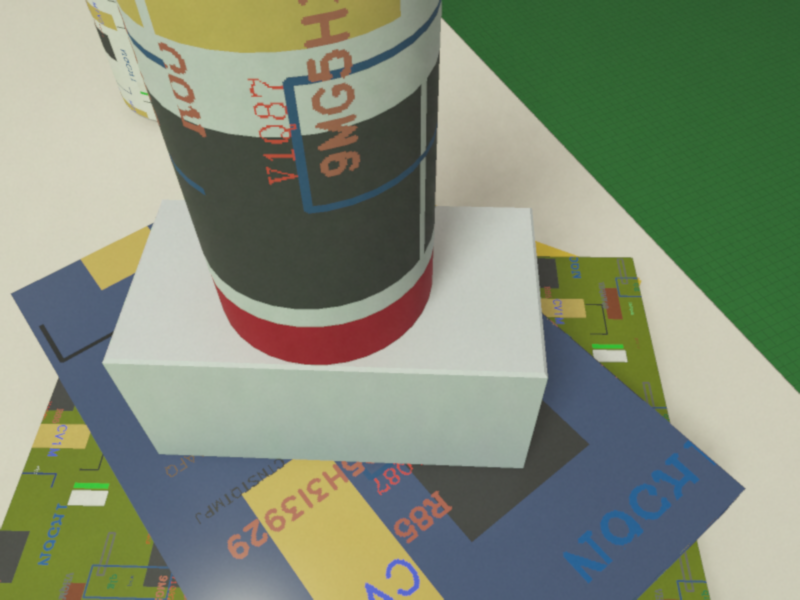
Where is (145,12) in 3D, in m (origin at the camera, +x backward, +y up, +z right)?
(-0.101, 0.041, -0.036)

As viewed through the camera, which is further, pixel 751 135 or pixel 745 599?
pixel 751 135

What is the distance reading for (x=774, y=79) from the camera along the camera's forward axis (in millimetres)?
1604

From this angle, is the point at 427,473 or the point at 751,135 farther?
the point at 751,135

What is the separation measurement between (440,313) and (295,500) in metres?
0.07

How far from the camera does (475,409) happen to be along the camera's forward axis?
0.17 metres

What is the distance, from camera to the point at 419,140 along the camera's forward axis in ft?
0.42

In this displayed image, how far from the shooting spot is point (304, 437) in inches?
7.44

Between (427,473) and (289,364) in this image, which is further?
(427,473)

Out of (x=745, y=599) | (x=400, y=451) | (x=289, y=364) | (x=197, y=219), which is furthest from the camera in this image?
(x=745, y=599)

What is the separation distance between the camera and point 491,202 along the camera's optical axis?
0.32 metres

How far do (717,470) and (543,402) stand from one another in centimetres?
5.0

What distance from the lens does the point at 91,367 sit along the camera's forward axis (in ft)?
0.72

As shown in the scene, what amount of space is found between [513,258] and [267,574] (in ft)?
0.33

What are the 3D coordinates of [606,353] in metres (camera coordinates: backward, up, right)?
(-0.242, -0.018, 0.070)

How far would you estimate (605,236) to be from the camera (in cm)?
30.9

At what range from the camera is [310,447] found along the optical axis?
7.61 inches

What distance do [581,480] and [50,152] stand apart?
11.61 inches

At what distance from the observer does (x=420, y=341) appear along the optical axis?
6.54 inches

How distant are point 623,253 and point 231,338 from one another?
0.19 m

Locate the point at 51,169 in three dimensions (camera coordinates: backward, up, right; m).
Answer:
(-0.342, 0.062, -0.166)

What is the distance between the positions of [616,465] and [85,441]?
0.16 metres

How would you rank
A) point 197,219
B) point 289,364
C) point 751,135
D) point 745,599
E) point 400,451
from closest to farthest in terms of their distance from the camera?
point 197,219
point 289,364
point 400,451
point 745,599
point 751,135
